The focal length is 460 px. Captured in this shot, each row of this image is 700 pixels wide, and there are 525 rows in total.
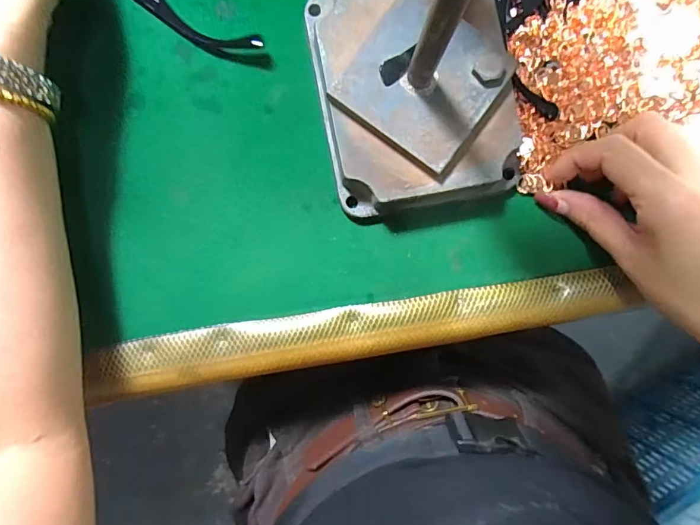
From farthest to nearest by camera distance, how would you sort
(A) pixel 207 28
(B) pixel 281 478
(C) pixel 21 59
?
(B) pixel 281 478
(A) pixel 207 28
(C) pixel 21 59

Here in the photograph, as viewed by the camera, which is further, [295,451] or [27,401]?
[295,451]

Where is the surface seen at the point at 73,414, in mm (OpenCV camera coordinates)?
(-144, 79, 243)

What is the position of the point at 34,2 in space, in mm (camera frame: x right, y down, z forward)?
(-158, -130, 222)

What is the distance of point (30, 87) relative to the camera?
0.734ft

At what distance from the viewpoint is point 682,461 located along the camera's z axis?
0.891 meters

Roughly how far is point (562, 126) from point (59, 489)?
0.340m

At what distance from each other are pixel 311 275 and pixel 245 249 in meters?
0.046

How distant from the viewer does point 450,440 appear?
0.336m

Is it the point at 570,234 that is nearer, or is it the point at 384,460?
the point at 570,234

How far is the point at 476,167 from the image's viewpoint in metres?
0.263

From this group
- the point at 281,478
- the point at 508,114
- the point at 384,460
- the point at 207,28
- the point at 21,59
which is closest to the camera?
the point at 21,59

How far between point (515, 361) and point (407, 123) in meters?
0.274

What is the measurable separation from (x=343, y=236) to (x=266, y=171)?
64 millimetres

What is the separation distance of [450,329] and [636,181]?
0.436 feet

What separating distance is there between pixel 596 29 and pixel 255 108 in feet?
0.741

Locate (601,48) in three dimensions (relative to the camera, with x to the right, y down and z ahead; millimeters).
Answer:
(162, -138, 290)

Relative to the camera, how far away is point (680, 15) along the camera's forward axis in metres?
0.285

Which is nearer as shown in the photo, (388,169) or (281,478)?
(388,169)

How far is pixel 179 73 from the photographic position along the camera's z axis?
0.294 meters

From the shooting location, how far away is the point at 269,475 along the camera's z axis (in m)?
0.429

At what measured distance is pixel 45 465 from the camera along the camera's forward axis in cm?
22.1

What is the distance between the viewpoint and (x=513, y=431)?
343mm
